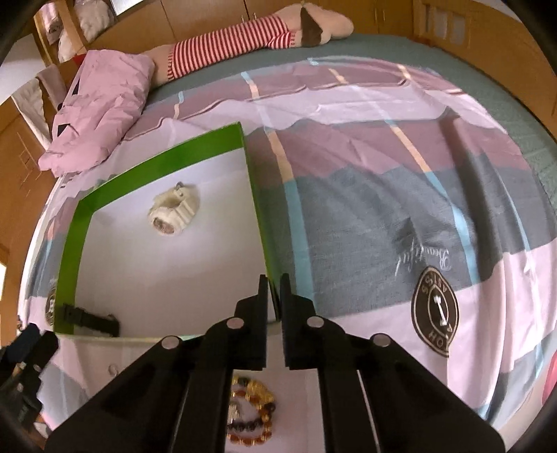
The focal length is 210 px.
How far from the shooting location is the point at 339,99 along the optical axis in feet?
1.110

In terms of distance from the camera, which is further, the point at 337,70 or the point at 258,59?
the point at 258,59

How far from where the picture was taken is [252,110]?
1.130ft

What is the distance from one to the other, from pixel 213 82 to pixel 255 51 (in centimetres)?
37.0

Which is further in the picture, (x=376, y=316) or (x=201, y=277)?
(x=201, y=277)

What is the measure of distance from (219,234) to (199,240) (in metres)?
0.025

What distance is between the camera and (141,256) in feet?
0.773

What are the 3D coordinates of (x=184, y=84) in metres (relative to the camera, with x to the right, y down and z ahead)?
(-0.327, -0.511, 0.592)

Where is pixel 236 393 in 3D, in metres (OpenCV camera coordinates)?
(-0.033, 0.144, 0.142)

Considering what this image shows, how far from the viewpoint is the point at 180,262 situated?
0.725ft

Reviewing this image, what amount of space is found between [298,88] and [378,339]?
46.1 centimetres

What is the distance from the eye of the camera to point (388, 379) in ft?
0.153

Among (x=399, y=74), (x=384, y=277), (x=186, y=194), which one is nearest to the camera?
(x=384, y=277)

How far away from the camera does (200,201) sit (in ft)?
0.854

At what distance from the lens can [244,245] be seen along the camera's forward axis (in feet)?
0.712

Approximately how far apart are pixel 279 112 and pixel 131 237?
0.305 metres

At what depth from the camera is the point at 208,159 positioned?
0.244 meters

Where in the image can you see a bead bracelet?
[249,415]
